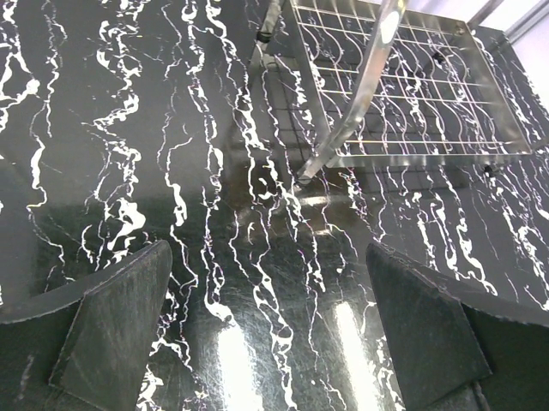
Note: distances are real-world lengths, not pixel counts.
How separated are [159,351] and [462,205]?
0.49m

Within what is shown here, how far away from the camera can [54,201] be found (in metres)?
0.34

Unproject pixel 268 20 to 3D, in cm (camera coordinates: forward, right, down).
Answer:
(47.8, -1.1, -27.2)

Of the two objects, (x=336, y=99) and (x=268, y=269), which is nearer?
(x=268, y=269)

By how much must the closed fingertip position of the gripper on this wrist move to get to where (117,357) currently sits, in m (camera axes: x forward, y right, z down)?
(-0.053, -0.044, 0.024)

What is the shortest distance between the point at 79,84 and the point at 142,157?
12.3 cm

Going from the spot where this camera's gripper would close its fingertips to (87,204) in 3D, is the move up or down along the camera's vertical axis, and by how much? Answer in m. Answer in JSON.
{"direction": "up", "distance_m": 0.024}

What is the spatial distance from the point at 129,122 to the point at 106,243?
153 millimetres

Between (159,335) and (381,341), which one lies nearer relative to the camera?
(159,335)

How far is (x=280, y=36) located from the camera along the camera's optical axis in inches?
21.58

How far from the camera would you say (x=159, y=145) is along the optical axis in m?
0.41

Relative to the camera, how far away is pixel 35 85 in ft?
1.26

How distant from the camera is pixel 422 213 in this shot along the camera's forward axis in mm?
505

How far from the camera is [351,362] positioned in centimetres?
38.5

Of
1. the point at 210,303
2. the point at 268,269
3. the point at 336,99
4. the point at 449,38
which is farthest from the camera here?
the point at 449,38

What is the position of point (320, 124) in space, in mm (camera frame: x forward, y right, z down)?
(417, 56, -105)

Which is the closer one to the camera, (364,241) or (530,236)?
(364,241)

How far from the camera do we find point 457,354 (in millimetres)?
79

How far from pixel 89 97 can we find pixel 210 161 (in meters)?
0.16

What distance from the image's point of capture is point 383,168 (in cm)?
51.4

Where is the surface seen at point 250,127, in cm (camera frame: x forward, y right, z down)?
(46.1, -3.5, -11.3)

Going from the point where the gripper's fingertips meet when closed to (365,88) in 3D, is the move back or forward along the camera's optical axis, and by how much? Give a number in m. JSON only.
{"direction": "forward", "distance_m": 0.164}

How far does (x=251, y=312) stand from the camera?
369mm

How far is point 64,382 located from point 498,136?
0.77m

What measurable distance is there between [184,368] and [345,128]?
29.0 cm

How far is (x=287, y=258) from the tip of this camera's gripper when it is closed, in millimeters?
262

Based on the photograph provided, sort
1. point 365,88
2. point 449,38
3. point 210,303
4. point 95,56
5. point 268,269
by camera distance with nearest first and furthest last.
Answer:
point 365,88 → point 210,303 → point 268,269 → point 95,56 → point 449,38
